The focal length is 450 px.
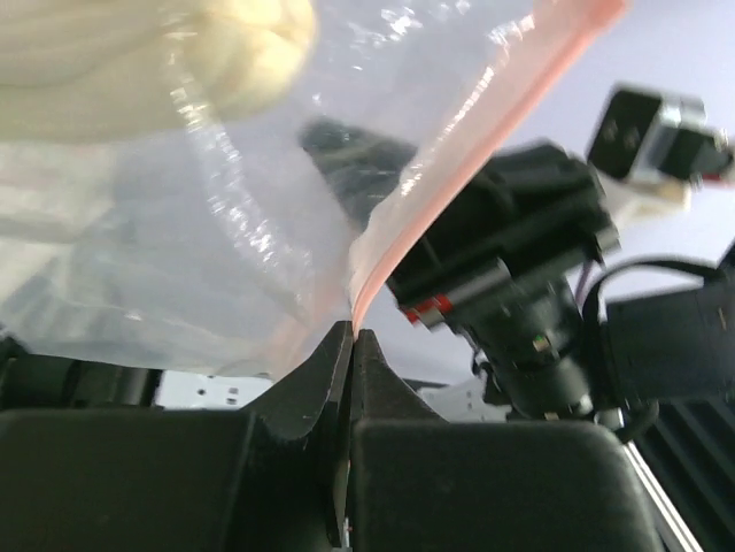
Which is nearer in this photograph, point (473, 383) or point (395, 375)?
point (395, 375)

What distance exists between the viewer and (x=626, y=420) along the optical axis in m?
0.255

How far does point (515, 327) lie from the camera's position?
0.223 metres

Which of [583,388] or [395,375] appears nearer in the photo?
[395,375]

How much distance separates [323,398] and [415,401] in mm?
17

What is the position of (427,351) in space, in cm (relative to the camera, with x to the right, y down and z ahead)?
(7.6, 9.3, 59.8)

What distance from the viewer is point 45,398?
40.3 centimetres

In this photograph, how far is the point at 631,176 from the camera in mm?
208

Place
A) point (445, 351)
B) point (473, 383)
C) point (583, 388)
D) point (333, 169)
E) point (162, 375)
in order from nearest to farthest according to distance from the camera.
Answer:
point (333, 169), point (583, 388), point (473, 383), point (162, 375), point (445, 351)

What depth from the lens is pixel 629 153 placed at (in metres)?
0.210

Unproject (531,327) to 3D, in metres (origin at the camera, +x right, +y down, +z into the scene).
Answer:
(0.079, 0.023, 0.222)

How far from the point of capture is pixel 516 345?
0.754ft

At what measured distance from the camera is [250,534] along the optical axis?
0.042 m

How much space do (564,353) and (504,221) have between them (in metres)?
0.086

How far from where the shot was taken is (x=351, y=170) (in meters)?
0.193

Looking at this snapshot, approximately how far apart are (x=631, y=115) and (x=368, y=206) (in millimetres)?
134

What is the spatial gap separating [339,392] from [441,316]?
4.68 inches

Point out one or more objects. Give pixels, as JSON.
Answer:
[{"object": "zipper", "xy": [496, 133]}]
